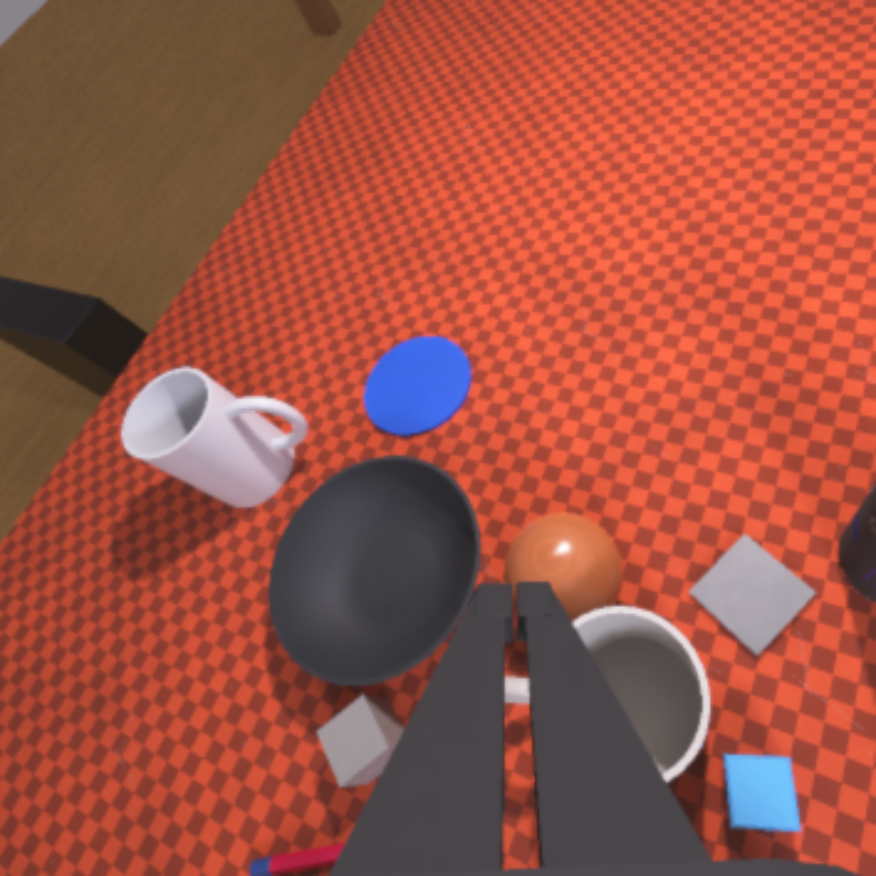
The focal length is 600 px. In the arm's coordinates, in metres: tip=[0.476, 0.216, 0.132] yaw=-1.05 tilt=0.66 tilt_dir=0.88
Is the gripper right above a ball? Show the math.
Ball: at (567, 562)
Where the gripper would land if it went straight down: (609, 670)
Gap right in the picture: about -0.008 m
Gap up in the picture: about 0.046 m
Picture right, in the arm's axes = (cos(yaw), sin(yaw)) = (cos(-1.05), sin(-1.05)) = (0.498, -0.867)
Picture up, in the arm's axes = (-sin(yaw), cos(yaw)) = (0.867, 0.498)
Move = gap right * picture right + gap up * picture up = -0.008 * (0.498, -0.867) + 0.046 * (0.867, 0.498) = (0.036, 0.030) m
Target = tip + move = (0.476, 0.216) + (0.036, 0.030) = (0.512, 0.246) m
Length of the move = sqrt(0.036^2 + 0.030^2) = 0.047 m
Lined up (within 0.02 m)? 0.047 >= 0.02, so no
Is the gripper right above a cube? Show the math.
Cube: at (760, 793)
Where the gripper would land if it went straight down: (609, 670)
Gap right in the picture: about 0.067 m
Gap up in the picture: about -0.059 m
Picture right, in the arm's axes = (cos(yaw), sin(yaw)) = (cos(-1.05), sin(-1.05)) = (0.498, -0.867)
Picture up, in the arm's axes = (-sin(yaw), cos(yaw)) = (0.867, 0.498)
Move = gap right * picture right + gap up * picture up = 0.067 * (0.498, -0.867) + (-0.059) * (0.867, 0.498) = (-0.018, -0.087) m
Target = tip + move = (0.476, 0.216) + (-0.018, -0.087) = (0.458, 0.129) m
Length of the move = sqrt((-0.018)^2 + (-0.087)^2) = 0.089 m
Lined up (within 0.02 m)? 0.089 >= 0.02, so no
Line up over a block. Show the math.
Block: at (362, 741)
Where the gripper would land if it went straight down: (609, 670)
Gap right in the picture: about -0.135 m
Gap up in the picture: about -0.030 m
Picture right, in the arm's axes = (cos(yaw), sin(yaw)) = (cos(-1.05), sin(-1.05)) = (0.498, -0.867)
Picture up, in the arm's axes = (-sin(yaw), cos(yaw)) = (0.867, 0.498)
Move = gap right * picture right + gap up * picture up = -0.135 * (0.498, -0.867) + (-0.030) * (0.867, 0.498) = (-0.093, 0.102) m
Target = tip + move = (0.476, 0.216) + (-0.093, 0.102) = (0.383, 0.318) m
Length of the move = sqrt((-0.093)^2 + 0.102^2) = 0.138 m
Lined up to begin with (within 0.02 m)? 0.138 >= 0.02, so no
